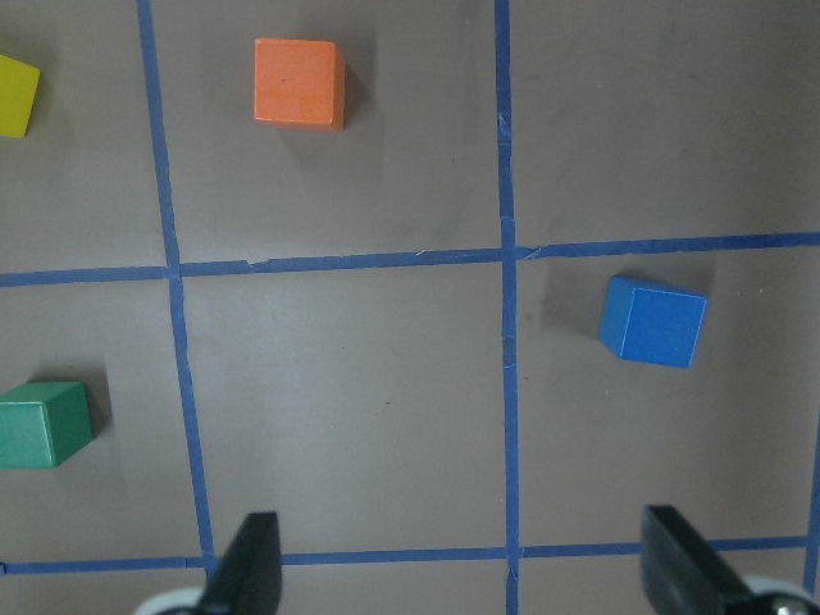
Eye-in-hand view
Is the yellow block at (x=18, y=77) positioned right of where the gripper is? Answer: nope
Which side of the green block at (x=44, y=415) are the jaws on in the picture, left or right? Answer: right
